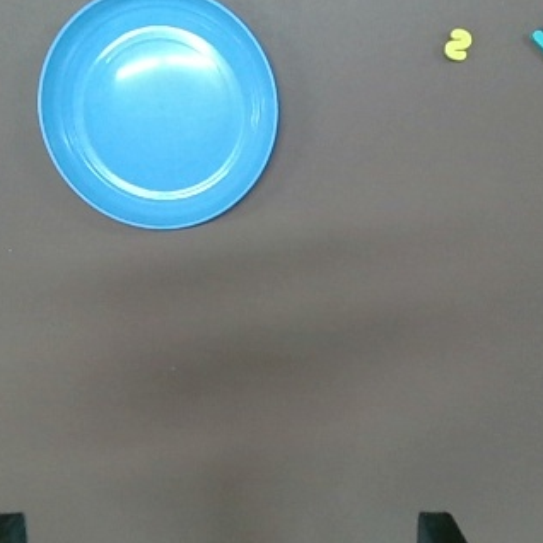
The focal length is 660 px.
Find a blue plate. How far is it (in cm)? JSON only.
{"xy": [156, 98], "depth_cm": 56.0}
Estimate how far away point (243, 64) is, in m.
0.550
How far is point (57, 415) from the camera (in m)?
0.642
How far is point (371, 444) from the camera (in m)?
0.659
